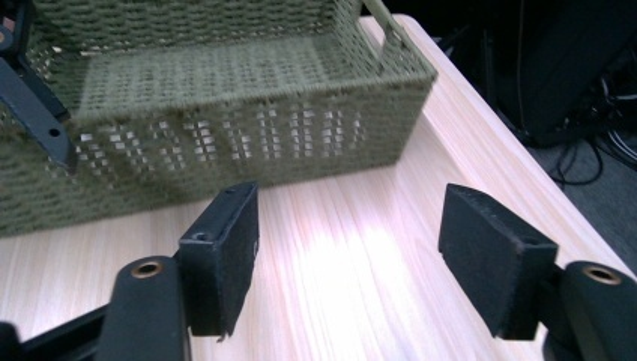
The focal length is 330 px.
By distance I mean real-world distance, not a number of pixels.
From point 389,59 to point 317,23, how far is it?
19.9 cm

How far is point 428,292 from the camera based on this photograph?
0.274 m

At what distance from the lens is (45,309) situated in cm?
25.2

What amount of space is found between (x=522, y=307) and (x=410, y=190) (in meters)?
0.268

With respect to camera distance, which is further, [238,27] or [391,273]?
[238,27]

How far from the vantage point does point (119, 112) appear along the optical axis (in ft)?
0.698

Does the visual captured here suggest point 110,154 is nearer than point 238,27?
Yes

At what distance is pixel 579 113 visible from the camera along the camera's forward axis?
1.285m

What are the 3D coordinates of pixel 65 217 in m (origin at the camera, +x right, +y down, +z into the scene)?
(-0.219, 0.031, 0.281)

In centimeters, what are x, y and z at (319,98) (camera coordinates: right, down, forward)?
(0.2, -6.3, 24.9)

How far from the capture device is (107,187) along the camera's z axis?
0.265m

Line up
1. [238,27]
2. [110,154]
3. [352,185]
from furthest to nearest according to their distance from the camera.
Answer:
1. [238,27]
2. [352,185]
3. [110,154]

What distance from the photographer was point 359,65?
40.6cm

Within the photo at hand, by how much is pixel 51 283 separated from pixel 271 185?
0.197m

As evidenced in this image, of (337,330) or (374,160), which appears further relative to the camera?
(374,160)

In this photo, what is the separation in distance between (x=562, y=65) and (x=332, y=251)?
3.966 ft

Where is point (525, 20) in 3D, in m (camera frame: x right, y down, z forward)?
(0.738, -0.572, 1.148)

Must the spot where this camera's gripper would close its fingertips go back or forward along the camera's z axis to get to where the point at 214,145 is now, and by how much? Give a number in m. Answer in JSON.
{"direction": "forward", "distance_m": 0.146}

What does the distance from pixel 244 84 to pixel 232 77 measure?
0.022m

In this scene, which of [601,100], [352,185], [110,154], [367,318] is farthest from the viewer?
[601,100]

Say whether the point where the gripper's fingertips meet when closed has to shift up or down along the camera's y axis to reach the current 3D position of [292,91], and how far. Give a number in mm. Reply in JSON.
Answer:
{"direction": "up", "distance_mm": 74}

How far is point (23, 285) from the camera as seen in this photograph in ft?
0.860

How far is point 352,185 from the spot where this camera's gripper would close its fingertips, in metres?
0.222

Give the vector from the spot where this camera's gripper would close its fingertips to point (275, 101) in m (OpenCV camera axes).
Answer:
(-0.040, -0.067, 0.129)

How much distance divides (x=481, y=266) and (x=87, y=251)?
31.4 centimetres

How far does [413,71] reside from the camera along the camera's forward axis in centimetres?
29.0

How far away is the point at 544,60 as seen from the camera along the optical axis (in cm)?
112.4
